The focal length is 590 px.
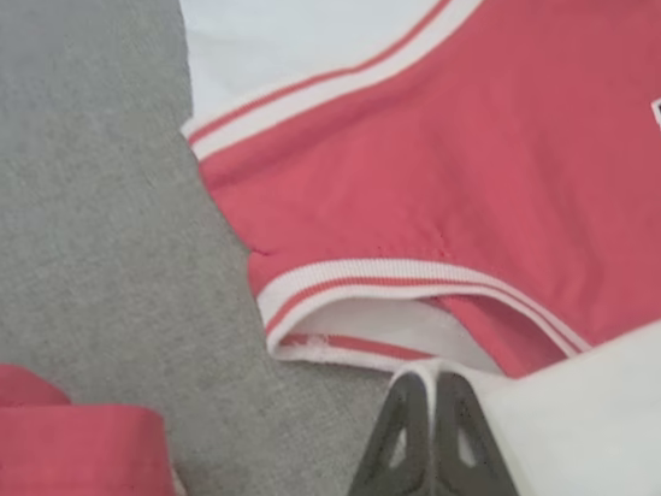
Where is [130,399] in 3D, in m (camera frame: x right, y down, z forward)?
(-0.055, 0.043, 0.171)

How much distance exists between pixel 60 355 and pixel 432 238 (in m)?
0.114

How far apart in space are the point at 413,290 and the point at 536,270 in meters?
0.043

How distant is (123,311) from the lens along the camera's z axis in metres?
0.186

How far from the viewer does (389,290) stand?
0.161 meters

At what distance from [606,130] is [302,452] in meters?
0.145

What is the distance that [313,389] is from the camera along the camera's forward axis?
16.5 cm

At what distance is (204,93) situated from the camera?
0.223 m

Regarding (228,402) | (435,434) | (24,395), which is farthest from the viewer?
(228,402)

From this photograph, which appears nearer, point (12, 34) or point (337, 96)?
point (337, 96)

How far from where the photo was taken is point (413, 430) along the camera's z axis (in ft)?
0.272

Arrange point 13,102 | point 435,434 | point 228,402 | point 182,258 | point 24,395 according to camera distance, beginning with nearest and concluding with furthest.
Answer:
point 435,434, point 24,395, point 228,402, point 182,258, point 13,102

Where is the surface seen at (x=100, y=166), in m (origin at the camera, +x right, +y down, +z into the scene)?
(-0.076, -0.026, 0.218)

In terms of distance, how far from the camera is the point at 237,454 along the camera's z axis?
159mm

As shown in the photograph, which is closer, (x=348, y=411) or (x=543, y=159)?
(x=348, y=411)

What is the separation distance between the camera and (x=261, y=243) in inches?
7.30

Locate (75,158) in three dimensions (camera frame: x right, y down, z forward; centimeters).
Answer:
(-8.5, -2.9, 22.1)

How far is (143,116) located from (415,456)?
0.183 meters

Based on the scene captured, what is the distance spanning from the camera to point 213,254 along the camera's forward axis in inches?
7.57

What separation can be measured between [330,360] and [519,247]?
68 millimetres

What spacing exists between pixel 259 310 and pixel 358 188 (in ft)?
0.166

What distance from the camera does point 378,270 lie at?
6.57 inches

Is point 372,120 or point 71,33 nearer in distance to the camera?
point 372,120
